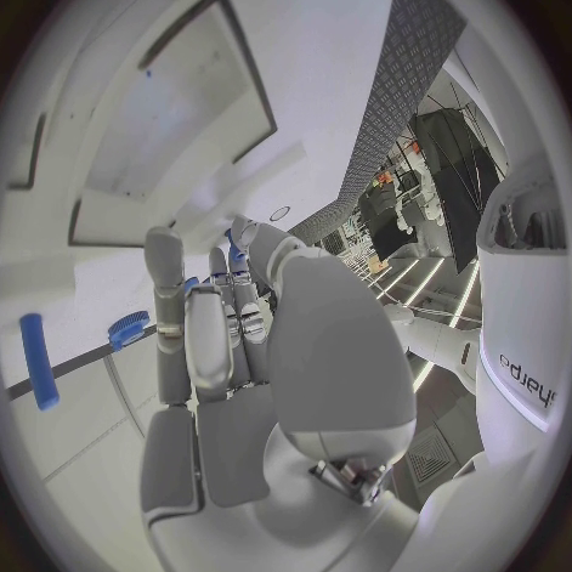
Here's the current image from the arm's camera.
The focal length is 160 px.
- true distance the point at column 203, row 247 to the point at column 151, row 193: 7.7 cm
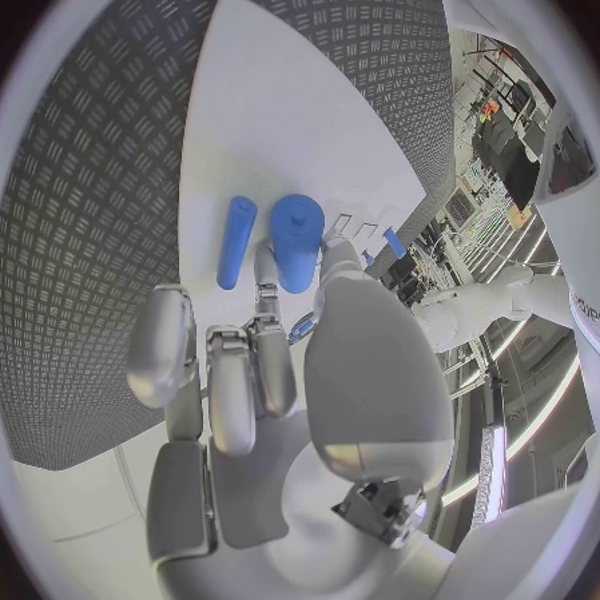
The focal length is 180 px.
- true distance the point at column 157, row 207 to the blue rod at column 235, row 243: 4.5 cm
